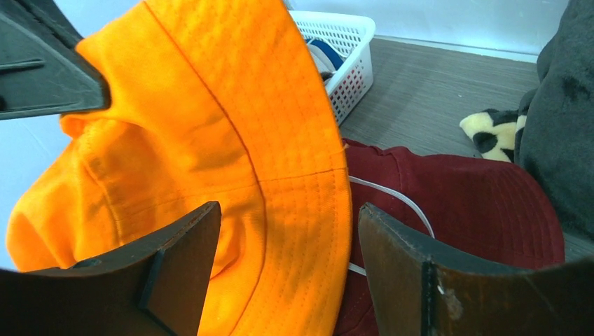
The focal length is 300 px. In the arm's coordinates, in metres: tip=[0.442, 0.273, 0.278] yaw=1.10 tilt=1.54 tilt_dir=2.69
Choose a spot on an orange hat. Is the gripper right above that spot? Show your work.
Orange hat: pixel (215, 129)
Going straight down, the gripper lands at: (287, 208)
Gap right in the image ≈ -0.013 m
Gap up in the image ≈ 0.025 m
Image right, in the arm's axes = (cos(yaw), sin(yaw)) = (cos(1.10), sin(1.10)) = (0.454, 0.891)
Image up, in the arm's axes = (-sin(yaw), cos(yaw)) = (-0.891, 0.454)
Move = gap right * image right + gap up * image up = -0.013 * (0.454, 0.891) + 0.025 * (-0.891, 0.454) = (-0.028, 0.000) m
Target = tip + move = (0.442, 0.273) + (-0.028, 0.000) = (0.414, 0.273) m
Distance to move = sqrt((-0.028)^2 + 0.000^2) = 0.028 m
Lined up (within 0.02 m)? 0.028 >= 0.02, so no
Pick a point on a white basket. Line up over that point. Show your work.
White basket: pixel (345, 31)
Going straight down, the gripper lands at: (287, 208)
Gap right in the image ≈ 0.013 m
Gap up in the image ≈ 0.412 m
Image right, in the arm's axes = (cos(yaw), sin(yaw)) = (cos(1.10), sin(1.10)) = (0.454, 0.891)
Image up, in the arm's axes = (-sin(yaw), cos(yaw)) = (-0.891, 0.454)
Move = gap right * image right + gap up * image up = 0.013 * (0.454, 0.891) + 0.412 * (-0.891, 0.454) = (-0.361, 0.199) m
Target = tip + move = (0.442, 0.273) + (-0.361, 0.199) = (0.081, 0.472) m
Distance to move = sqrt((-0.361)^2 + 0.199^2) = 0.412 m
Lined up already (within 0.02 m)? 0.412 >= 0.02, so no
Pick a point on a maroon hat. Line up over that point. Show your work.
Maroon hat: pixel (483, 203)
Going straight down, the gripper lands at: (287, 208)
Gap right in the image ≈ 0.087 m
Gap up in the image ≈ 0.022 m
Image right, in the arm's axes = (cos(yaw), sin(yaw)) = (cos(1.10), sin(1.10)) = (0.454, 0.891)
Image up, in the arm's axes = (-sin(yaw), cos(yaw)) = (-0.891, 0.454)
Move = gap right * image right + gap up * image up = 0.087 * (0.454, 0.891) + 0.022 * (-0.891, 0.454) = (0.020, 0.088) m
Target = tip + move = (0.442, 0.273) + (0.020, 0.088) = (0.462, 0.361) m
Distance to move = sqrt(0.020^2 + 0.088^2) = 0.090 m
Lined up already (within 0.02 m)? 0.090 >= 0.02, so no
